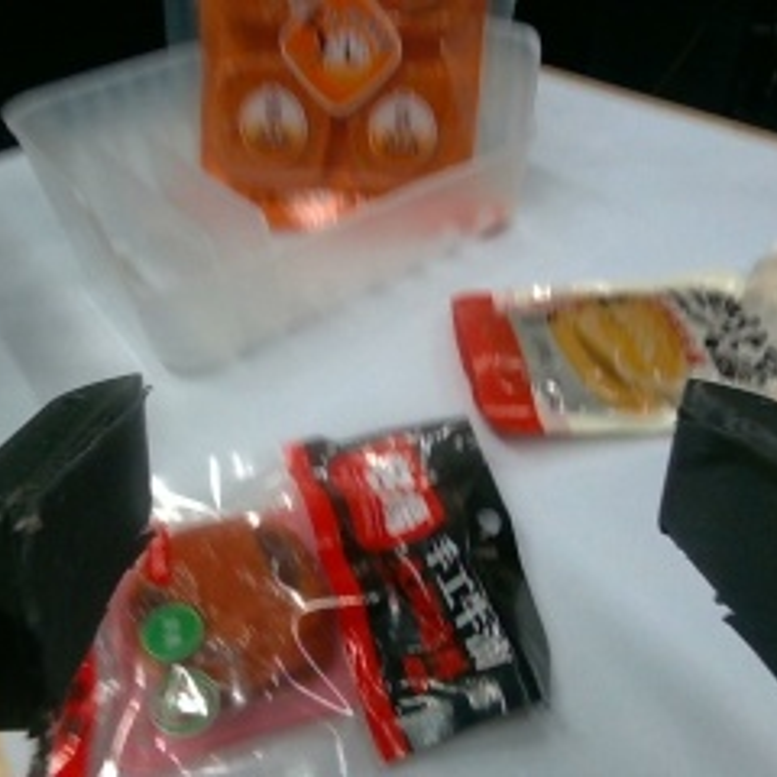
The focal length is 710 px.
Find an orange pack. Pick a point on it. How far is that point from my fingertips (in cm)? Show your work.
Where the fingertips would meet: pixel (390, 428), depth ~ 11.2 cm
Orange pack: pixel (338, 76), depth ~ 35.9 cm
Ahead = object depth - fingertip depth = 35.9 - 11.2 = 24.7 cm
Right of the fingertips ~ -0.7 cm
Down from the fingertips ~ -16.6 cm
Total distance = sqrt(ahead**2 + right**2 + down**2) = sqrt(24.7**2 + (-0.7)**2 + (-16.6)**2) = 29.8 cm
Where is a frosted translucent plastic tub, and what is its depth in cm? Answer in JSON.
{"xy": [225, 283], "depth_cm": 28.5}
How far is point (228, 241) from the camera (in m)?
0.300
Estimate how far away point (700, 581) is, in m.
0.222
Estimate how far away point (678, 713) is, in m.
0.194
